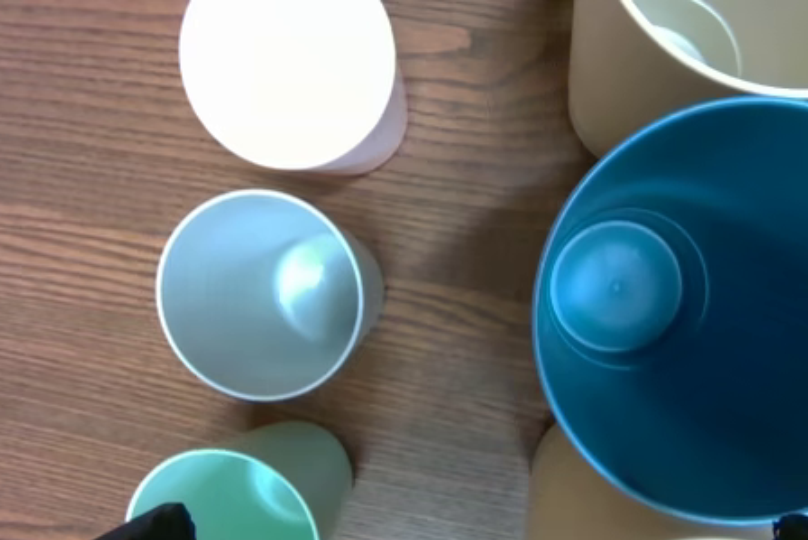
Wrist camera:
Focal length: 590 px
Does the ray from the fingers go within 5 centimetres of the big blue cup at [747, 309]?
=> no
